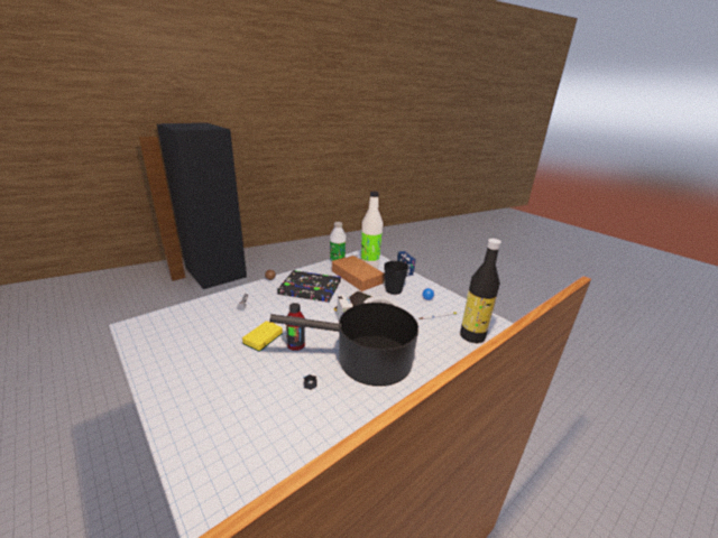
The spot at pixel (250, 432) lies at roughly 72 cm from the camera.
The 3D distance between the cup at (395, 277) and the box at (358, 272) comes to 15 cm.
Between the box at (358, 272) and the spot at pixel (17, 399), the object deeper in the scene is the spot at pixel (17, 399).
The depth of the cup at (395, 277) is 119 cm.
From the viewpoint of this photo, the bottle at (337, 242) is 136 cm away.
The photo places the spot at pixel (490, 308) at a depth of 96 cm.
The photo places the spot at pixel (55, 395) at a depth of 193 cm.
